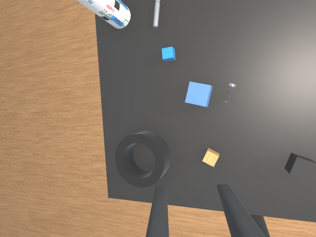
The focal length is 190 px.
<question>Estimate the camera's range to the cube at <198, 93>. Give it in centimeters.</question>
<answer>From where the picture was taken, the cube at <198, 93> is about 36.0cm away.</answer>
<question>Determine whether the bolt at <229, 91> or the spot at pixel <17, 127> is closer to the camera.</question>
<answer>In the comparison between the bolt at <229, 91> and the spot at pixel <17, 127>, the closer to the camera is the bolt at <229, 91>.</answer>
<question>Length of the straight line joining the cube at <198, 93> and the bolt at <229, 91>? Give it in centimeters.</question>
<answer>The vector from the cube at <198, 93> to the bolt at <229, 91> has a length of 6.4cm.</answer>
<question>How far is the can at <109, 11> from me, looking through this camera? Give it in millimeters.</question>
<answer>Relative to the camera, the can at <109, 11> sits at a depth of 379mm.</answer>
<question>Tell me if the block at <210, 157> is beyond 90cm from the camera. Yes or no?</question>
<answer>no</answer>
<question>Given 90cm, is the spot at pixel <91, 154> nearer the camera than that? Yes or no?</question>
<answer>no</answer>
